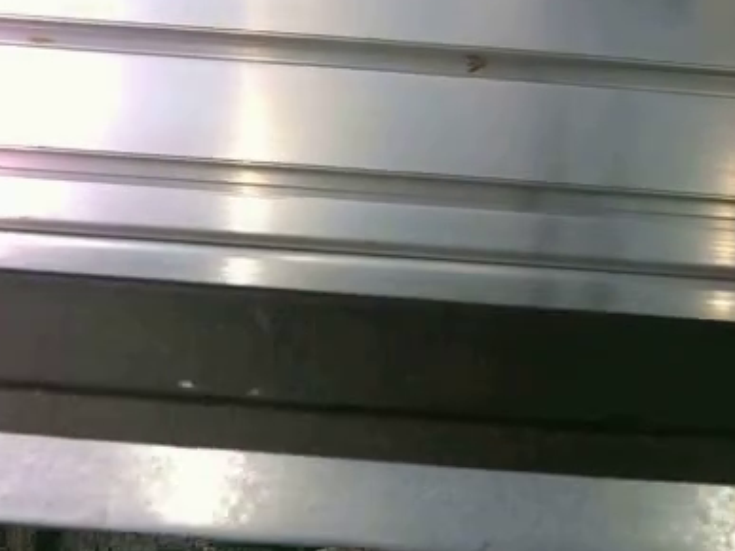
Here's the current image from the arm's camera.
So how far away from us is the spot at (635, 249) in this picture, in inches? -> Roughly 9.0 in
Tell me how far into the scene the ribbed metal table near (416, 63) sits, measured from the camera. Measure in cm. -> Roughly 23.3 cm
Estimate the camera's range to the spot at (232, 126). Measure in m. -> Roughly 0.240 m
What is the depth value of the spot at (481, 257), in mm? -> Roughly 235 mm
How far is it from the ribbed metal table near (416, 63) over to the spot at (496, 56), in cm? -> Roughly 2.5 cm
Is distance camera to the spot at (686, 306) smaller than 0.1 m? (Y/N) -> N
